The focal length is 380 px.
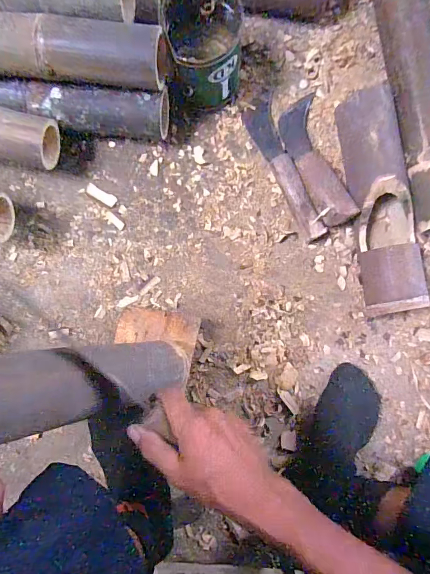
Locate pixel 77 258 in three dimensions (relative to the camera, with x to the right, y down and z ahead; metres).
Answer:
(-0.209, -0.041, 0.576)

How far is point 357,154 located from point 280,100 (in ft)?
0.458

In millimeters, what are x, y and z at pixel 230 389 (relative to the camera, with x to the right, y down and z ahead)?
(23, 155, 560)

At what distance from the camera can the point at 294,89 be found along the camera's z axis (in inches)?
23.25

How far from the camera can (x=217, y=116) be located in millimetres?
582

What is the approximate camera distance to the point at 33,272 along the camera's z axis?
0.576 meters

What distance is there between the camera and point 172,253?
57.8 cm

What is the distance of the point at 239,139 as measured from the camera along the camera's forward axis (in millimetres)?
585

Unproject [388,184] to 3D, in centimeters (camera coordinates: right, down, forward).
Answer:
(23.1, -13.4, 52.3)

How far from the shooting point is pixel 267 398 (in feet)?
1.821

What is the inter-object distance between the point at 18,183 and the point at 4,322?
212 mm

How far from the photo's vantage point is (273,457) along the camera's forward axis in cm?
54.1

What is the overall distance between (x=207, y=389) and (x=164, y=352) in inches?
5.10

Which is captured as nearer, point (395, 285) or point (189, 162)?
point (395, 285)

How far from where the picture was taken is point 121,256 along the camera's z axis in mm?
579

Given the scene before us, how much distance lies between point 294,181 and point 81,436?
49.1cm

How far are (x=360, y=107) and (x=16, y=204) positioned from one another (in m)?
0.504

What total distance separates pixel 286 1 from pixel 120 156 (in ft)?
1.078

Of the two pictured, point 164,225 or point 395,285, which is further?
point 164,225

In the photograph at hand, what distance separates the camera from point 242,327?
1.843ft
